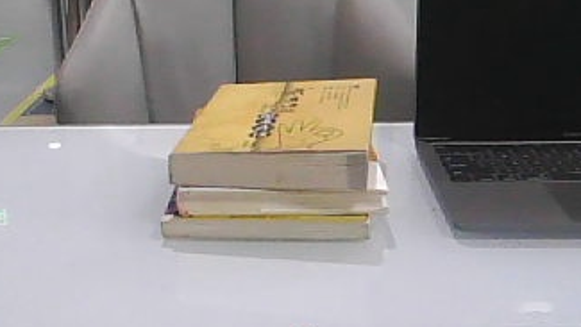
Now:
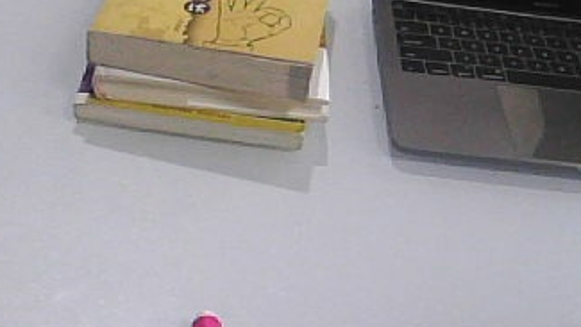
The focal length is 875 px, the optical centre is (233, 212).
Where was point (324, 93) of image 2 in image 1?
[382, 186]
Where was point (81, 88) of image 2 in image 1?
[167, 211]
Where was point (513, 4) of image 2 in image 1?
[545, 136]
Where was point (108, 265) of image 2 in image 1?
[203, 323]
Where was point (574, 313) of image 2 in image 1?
out of view
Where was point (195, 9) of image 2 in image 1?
[259, 135]
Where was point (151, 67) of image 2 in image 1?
[225, 179]
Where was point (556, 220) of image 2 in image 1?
out of view
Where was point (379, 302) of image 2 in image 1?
out of view
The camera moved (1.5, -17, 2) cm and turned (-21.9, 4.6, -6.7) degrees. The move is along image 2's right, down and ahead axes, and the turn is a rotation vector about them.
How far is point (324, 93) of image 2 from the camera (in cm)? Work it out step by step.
Same point in image 1: (382, 186)
Lens distortion: small
With the camera's turn undone = (382, 186) rotated by (21.9, -4.6, 6.7) degrees = (342, -152)
Parallax in y = -152 - 93 = -245 px
Pixels from centre = -152 - 212 = -364 px
Depth = (focal length * move down - pixels from centre * move ahead) / parallax = (875 * (-17) - (-364) * 2) / (-245) = (-14875 - (-728)) / (-245) = -14147 / (-245) = 57.7 cm
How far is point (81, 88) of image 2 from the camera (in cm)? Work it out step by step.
Same point in image 1: (167, 211)
Lens distortion: small
With the camera's turn undone = (167, 211) rotated by (21.9, -4.6, 6.7) degrees = (108, -155)
Parallax in y = -155 - 88 = -243 px
Pixels from centre = -155 - 212 = -367 px
Depth = (focal length * move down - pixels from centre * move ahead) / parallax = (875 * (-17) - (-367) * 2) / (-243) = (-14875 - (-734)) / (-243) = -14141 / (-243) = 58.2 cm
